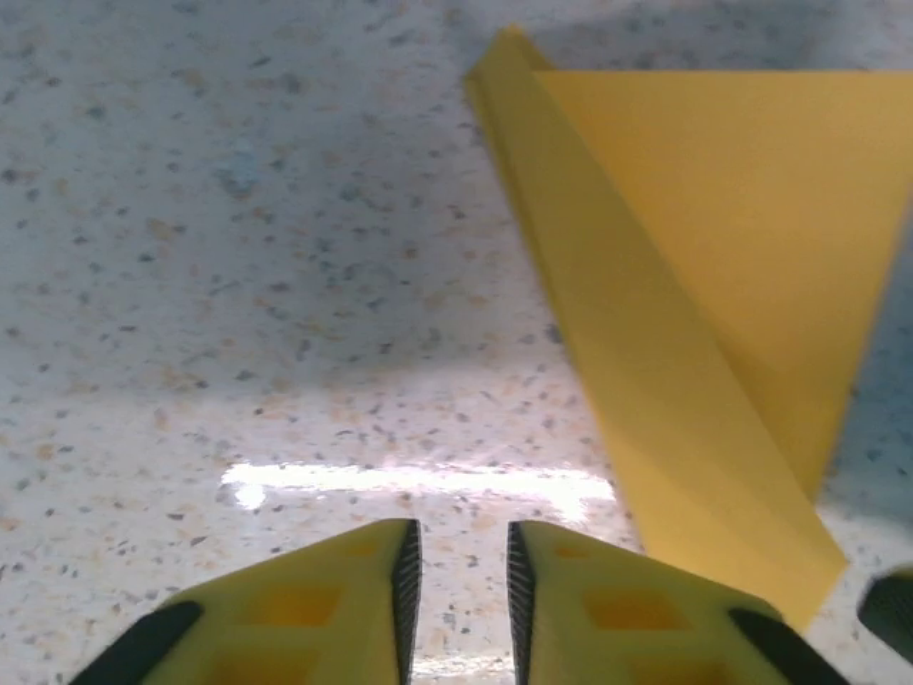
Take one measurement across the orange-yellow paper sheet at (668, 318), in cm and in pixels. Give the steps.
Physical size: about 11.2 cm
Endpoints: (644, 545), (696, 73)
Apparent size = sqrt((696 - 644)^2 + (545 - 73)^2) = 475 px
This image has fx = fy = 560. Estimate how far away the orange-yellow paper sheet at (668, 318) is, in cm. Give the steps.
Distance = focal length * physical size / apparent size = 560 * 11.2 / 475 = 13.2 cm
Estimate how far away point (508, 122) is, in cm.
11.0
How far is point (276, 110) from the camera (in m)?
0.104
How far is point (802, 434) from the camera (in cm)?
14.1
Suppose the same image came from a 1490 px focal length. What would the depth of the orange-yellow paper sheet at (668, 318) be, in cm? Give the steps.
Distance = focal length * physical size / apparent size = 1490 * 11.2 / 475 = 35.1 cm
